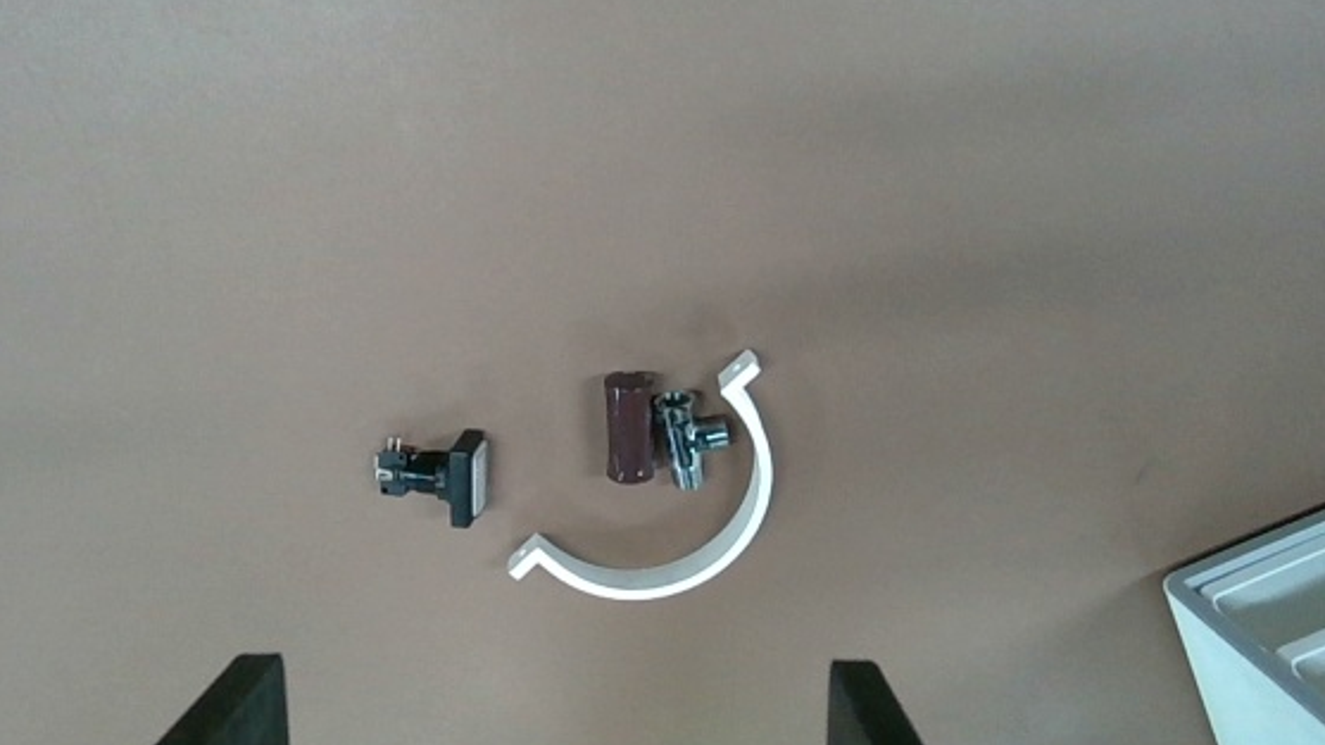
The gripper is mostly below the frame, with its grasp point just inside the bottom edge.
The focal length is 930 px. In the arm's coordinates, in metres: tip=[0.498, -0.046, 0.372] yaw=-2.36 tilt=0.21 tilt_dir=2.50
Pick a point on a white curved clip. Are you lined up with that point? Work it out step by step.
White curved clip: at (667, 579)
Spot straight below the gripper: (573, 277)
Error right in the image ≈ 0.052 m
Error up in the image ≈ -0.191 m
Image right, in the arm's axes = (cos(yaw), sin(yaw)) = (cos(-2.36), sin(-2.36)) = (-0.710, -0.704)
Image up, in the arm's axes = (-sin(yaw), cos(yaw)) = (0.704, -0.710)
Move = error right · image right + error up · image up = 0.052 · (-0.710, -0.704) + (-0.191) · (0.704, -0.710) = (-0.171, 0.099) m
Target = tip + move = (0.498, -0.046) + (-0.171, 0.099) = (0.327, 0.053) m
Length of the move = √((-0.171)² + 0.099²) = 0.198 m
Lined up (within 0.02 m)? 0.198 ≥ 0.02, so no
